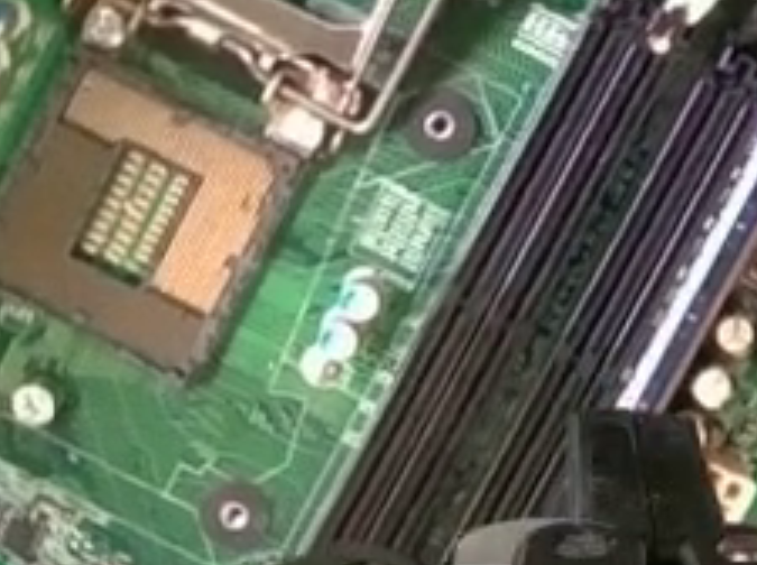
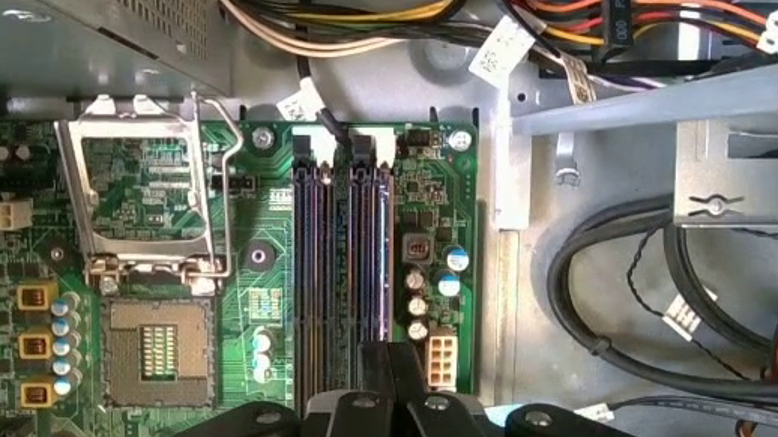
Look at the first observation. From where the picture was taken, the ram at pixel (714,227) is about 20.3 cm away.
